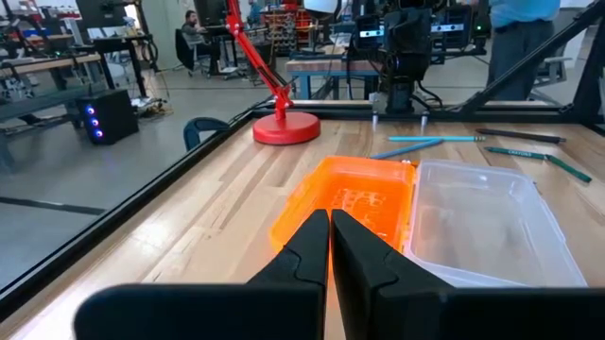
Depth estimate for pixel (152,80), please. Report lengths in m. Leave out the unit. 5.0
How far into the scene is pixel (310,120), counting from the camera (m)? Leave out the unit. 0.7
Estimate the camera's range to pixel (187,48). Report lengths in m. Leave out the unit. 5.0
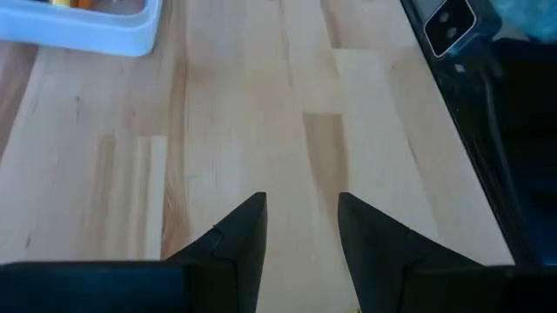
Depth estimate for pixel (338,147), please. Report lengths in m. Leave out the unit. 0.2
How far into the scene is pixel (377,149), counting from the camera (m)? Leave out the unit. 0.2
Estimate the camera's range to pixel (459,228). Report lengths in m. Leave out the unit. 0.2
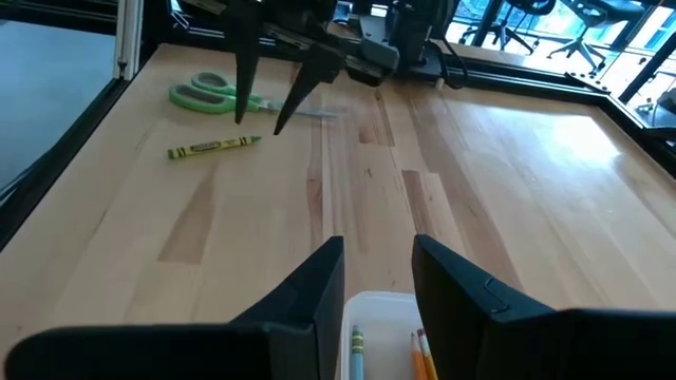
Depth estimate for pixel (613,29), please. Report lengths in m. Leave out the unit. 3.2
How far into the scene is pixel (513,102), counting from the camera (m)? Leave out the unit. 0.5
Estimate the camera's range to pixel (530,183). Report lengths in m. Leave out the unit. 0.4
